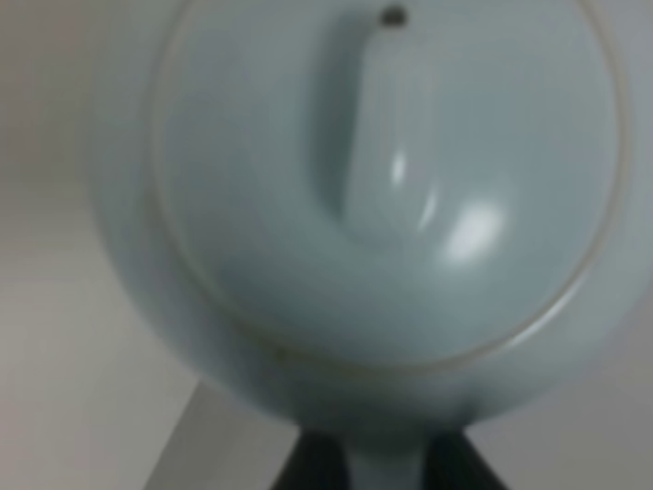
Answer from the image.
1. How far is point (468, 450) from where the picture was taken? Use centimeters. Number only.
10.7
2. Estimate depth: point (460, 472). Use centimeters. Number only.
9.9
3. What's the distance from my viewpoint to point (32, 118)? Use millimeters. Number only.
232
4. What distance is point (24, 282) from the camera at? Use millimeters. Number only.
273
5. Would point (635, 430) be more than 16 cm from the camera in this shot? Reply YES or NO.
YES.
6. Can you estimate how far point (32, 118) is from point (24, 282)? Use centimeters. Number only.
6.4
